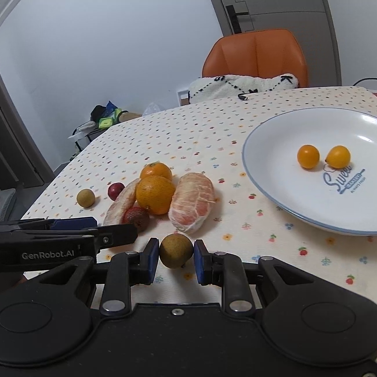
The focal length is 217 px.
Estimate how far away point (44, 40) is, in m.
1.505
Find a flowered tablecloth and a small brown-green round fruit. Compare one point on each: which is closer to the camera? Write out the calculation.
Flowered tablecloth: at (273, 249), depth ≈ 15.5 cm
Small brown-green round fruit: at (176, 251), depth ≈ 12.7 cm
Compare the depths: 12.7 < 15.5
Answer: small brown-green round fruit
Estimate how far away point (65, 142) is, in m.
2.341
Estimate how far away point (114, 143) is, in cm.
47.1
